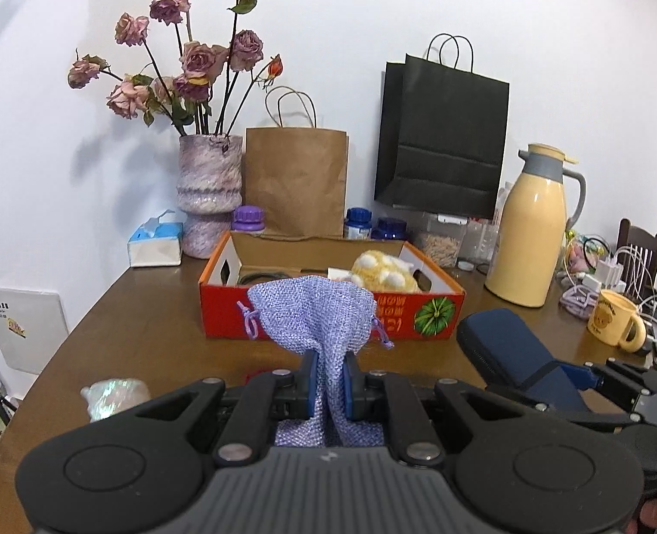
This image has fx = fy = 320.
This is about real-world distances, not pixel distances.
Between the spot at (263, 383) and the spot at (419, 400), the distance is 5cm.
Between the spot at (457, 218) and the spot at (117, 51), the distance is 87cm.
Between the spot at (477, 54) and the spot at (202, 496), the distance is 91cm.
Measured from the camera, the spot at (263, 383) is 9cm away.
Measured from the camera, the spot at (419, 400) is 8cm away.
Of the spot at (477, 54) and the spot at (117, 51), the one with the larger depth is the spot at (477, 54).
